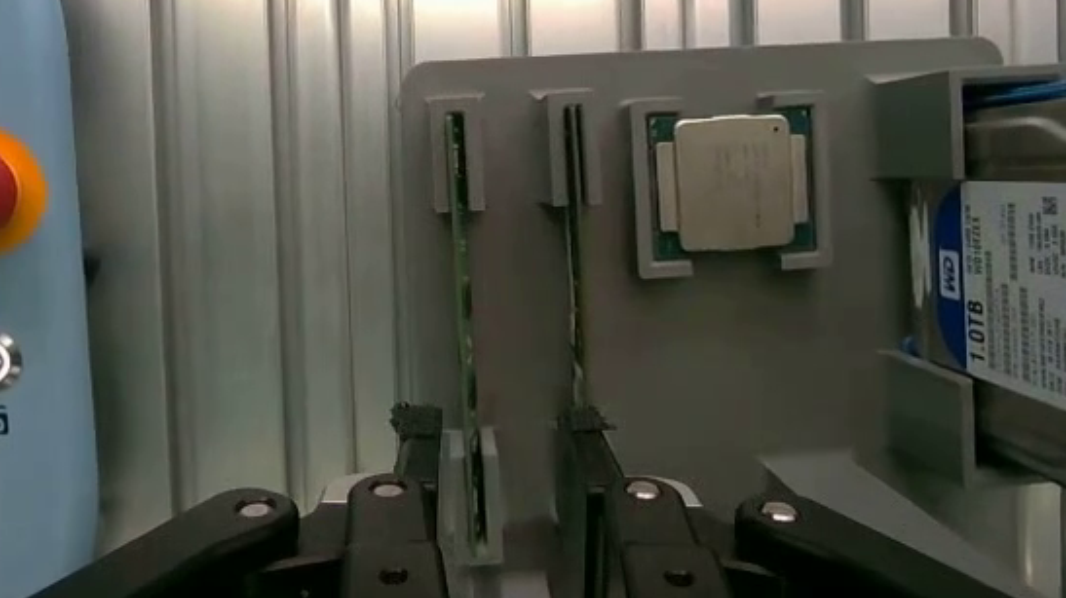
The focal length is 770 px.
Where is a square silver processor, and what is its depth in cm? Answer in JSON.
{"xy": [735, 182], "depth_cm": 24.6}
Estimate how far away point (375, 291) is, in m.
0.264
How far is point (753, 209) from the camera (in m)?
0.247
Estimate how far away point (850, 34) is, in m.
0.273
